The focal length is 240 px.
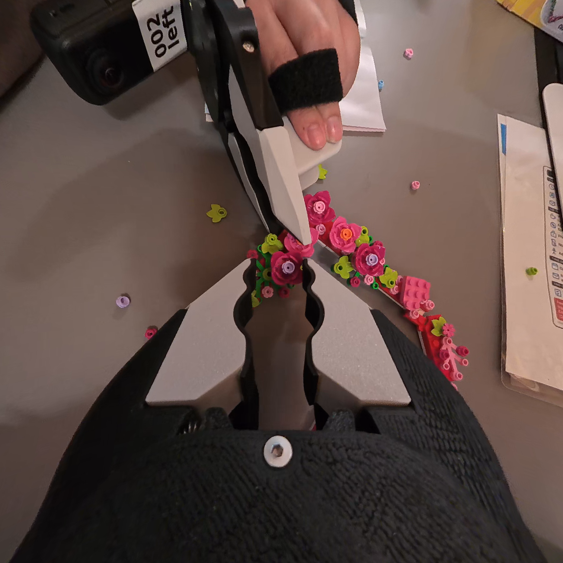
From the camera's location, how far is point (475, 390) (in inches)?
7.42

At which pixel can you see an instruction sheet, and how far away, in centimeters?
(529, 275), 22.2 centimeters

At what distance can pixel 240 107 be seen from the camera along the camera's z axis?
0.136 meters

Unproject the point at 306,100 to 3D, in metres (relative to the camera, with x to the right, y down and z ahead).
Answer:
(0.013, -0.097, 0.132)

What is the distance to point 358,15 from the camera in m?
0.278

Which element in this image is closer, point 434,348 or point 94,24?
point 94,24

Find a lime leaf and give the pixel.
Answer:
(217, 212)

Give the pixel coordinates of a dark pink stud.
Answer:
[150, 332]

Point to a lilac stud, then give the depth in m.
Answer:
(123, 302), 0.163 m

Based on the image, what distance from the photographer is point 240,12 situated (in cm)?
11.7

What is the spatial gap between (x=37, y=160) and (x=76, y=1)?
110 millimetres

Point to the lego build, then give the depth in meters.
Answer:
[344,235], 0.159 meters

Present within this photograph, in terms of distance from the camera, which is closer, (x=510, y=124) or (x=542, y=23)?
(x=510, y=124)

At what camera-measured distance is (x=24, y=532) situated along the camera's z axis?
0.129 meters

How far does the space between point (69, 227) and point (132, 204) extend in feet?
0.146

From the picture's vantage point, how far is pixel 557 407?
0.640 feet

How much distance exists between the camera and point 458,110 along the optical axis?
0.266m

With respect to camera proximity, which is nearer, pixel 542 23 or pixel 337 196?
pixel 337 196

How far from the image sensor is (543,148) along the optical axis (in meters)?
0.271

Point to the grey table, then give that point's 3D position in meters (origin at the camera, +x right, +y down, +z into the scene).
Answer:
[84, 181], at (-0.149, -0.075, 0.183)

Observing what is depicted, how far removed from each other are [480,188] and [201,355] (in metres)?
0.301

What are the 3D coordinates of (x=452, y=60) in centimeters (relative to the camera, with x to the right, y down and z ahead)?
(19.8, -25.8, 28.7)

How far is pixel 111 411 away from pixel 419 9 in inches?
19.14
